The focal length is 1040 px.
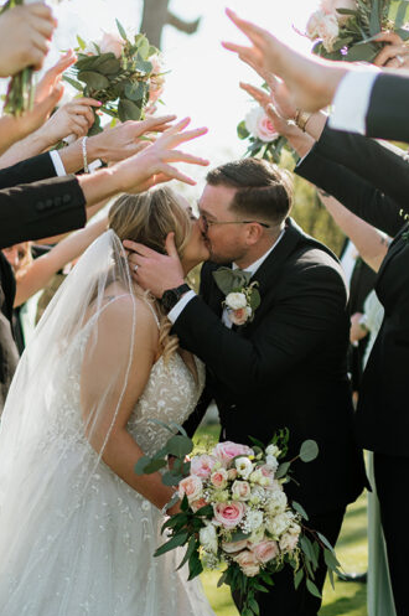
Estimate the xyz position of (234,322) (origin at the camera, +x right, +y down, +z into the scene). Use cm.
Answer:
(12, 6, 431)

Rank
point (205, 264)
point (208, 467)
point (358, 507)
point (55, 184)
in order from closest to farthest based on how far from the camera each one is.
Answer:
point (55, 184)
point (208, 467)
point (205, 264)
point (358, 507)

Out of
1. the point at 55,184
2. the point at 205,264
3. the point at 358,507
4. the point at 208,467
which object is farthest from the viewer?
the point at 358,507

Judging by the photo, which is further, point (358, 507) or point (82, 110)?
point (358, 507)

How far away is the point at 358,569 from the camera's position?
8.10m

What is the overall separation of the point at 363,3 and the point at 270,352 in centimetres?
136

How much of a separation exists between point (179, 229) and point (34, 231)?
4.27 ft

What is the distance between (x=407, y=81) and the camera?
2.26m

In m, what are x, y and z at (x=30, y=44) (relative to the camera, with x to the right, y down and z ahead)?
(-0.40, -0.60, 2.38)

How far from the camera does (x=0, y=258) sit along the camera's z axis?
4.88 metres

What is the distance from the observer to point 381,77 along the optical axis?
229 centimetres

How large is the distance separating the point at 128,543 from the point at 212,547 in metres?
0.57

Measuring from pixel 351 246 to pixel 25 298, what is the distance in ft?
11.1

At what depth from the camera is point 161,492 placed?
4030 millimetres

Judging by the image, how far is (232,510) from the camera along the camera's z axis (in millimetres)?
3619

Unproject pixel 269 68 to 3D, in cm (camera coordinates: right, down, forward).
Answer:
(16, -60, 263)

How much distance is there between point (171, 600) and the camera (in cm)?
409

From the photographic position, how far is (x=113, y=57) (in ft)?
14.5

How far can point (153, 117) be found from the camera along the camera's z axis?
13.3 ft

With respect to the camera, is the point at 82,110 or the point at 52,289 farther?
the point at 52,289

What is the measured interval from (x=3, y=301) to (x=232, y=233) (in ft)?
4.32

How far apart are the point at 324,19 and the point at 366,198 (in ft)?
2.31

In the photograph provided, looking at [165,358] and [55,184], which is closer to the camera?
[55,184]
